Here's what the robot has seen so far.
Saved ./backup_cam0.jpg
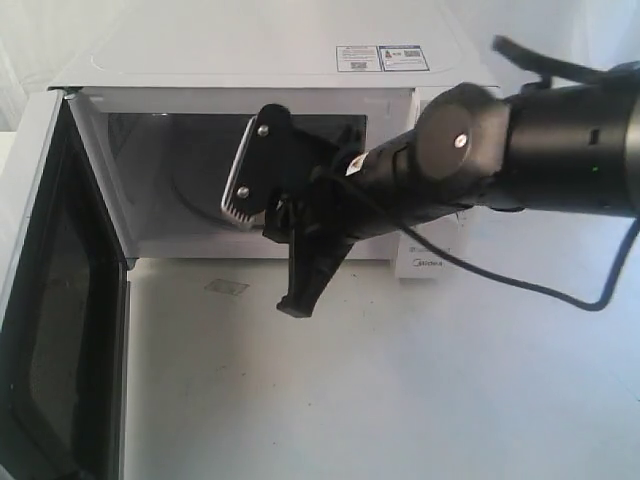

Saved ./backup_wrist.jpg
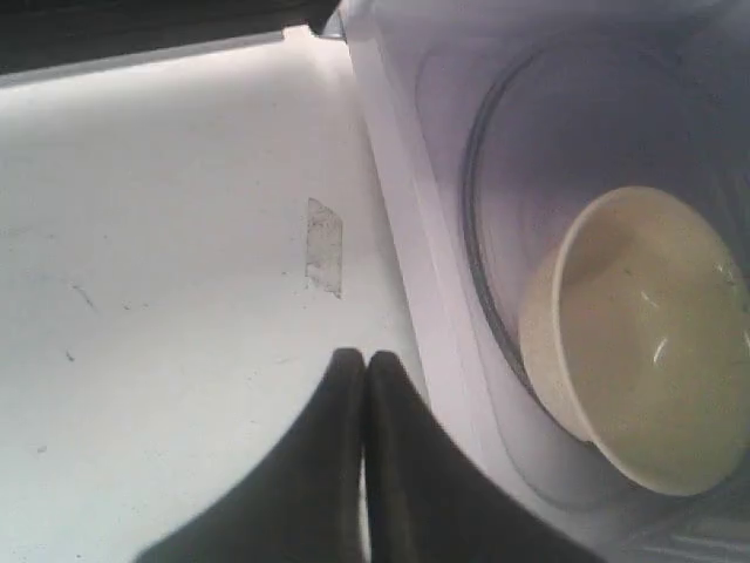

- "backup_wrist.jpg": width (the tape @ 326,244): 0.019 m
